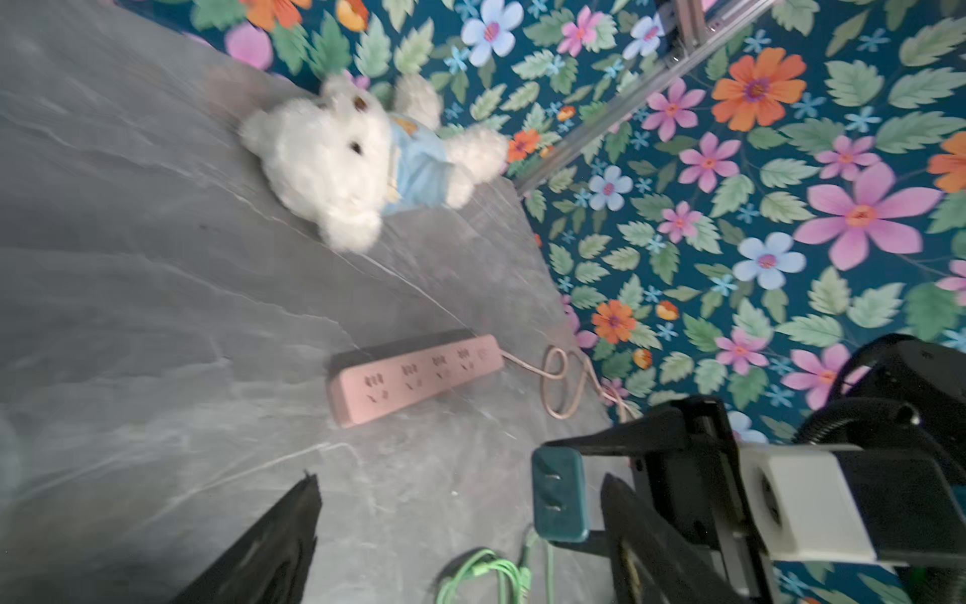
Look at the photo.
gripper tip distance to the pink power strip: 9.4 inches.
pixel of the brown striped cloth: Not found.
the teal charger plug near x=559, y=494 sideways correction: 1.9 inches to the right.
